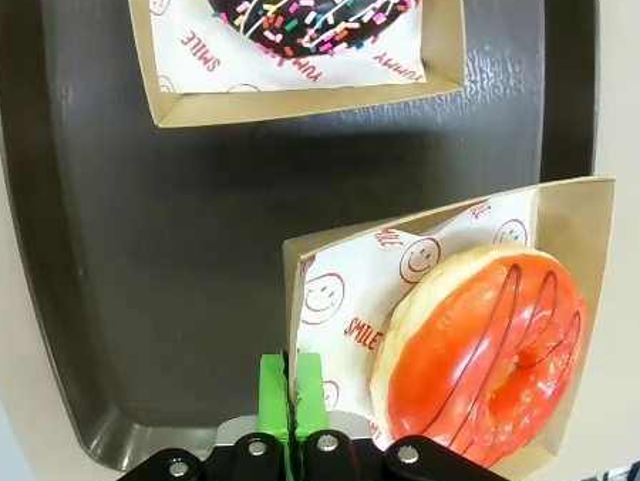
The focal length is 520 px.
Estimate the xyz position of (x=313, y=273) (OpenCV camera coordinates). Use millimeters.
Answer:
(-2, 10, 149)

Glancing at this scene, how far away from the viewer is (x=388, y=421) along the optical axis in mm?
168

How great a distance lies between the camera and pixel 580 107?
235mm

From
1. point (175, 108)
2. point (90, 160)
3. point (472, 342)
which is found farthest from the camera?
point (90, 160)

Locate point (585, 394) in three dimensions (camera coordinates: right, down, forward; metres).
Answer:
(0.198, 0.115, 0.338)

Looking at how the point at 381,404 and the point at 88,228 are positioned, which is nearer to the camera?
the point at 381,404

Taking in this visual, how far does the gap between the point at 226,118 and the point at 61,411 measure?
0.219 m

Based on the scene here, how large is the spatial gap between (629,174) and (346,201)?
0.183 m

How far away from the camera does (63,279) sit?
25.3cm

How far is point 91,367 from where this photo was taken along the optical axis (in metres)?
0.276

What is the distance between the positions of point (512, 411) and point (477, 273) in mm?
67

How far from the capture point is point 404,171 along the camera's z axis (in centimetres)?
25.9

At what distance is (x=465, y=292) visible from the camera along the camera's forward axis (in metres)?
0.156

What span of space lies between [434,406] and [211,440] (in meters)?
0.182

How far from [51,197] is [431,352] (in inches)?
7.85

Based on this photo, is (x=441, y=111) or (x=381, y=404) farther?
(x=441, y=111)

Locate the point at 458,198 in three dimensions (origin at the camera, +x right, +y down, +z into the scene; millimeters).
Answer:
(73, -22, 266)

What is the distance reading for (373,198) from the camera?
0.859ft

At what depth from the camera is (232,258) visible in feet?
0.866

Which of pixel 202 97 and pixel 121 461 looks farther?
pixel 121 461

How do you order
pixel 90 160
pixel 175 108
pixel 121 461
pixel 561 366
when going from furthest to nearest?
1. pixel 121 461
2. pixel 90 160
3. pixel 175 108
4. pixel 561 366

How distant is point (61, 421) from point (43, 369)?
1.66 inches

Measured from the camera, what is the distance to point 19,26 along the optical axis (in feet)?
0.675
